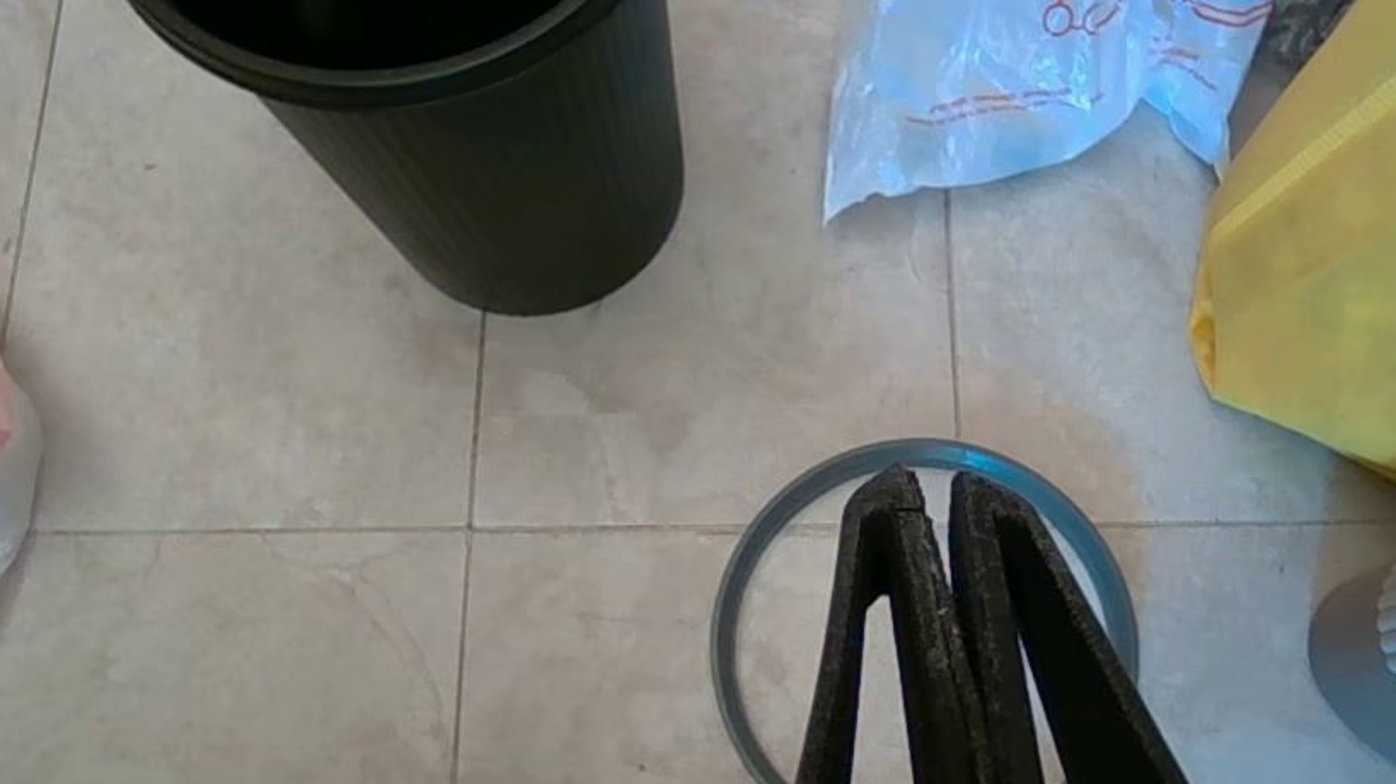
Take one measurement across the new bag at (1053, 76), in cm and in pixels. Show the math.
Physical size ≈ 25.6 cm
Opposite edges: (839, 76), (1246, 76)
Apparent size = 1246 - 839 = 407 px
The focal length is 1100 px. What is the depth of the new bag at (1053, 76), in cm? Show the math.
Depth = focal length * physical size / apparent size = 1100 * 25.6 / 407 = 69.2 cm
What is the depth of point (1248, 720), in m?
0.665
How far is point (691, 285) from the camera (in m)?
0.717
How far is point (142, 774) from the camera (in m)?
0.637
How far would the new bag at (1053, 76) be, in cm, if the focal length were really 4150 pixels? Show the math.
Depth = focal length * physical size / apparent size = 4150 * 25.6 / 407 = 261.0 cm
